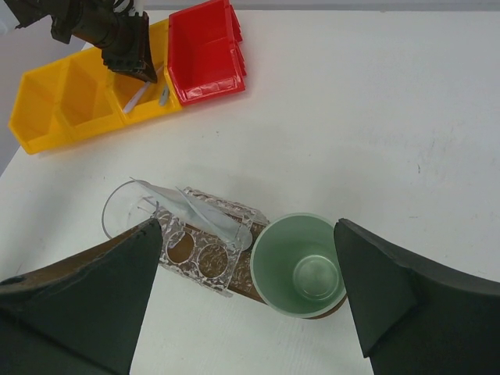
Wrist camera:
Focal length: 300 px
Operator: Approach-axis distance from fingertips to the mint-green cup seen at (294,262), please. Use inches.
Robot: Approximately 3.4 inches
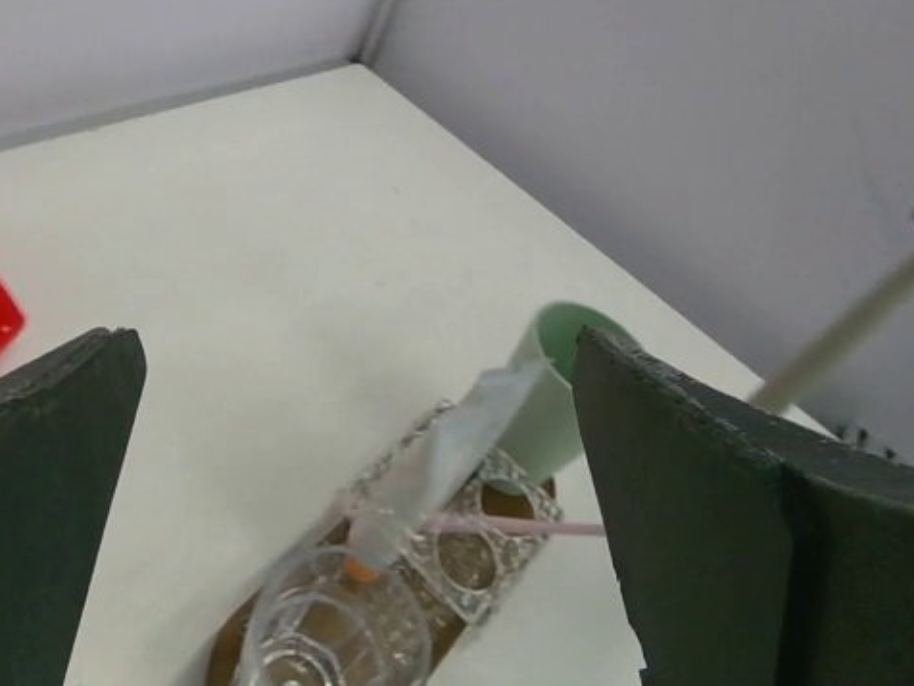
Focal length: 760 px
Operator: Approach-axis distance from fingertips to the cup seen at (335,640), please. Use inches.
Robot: Approximately 0.6 inches
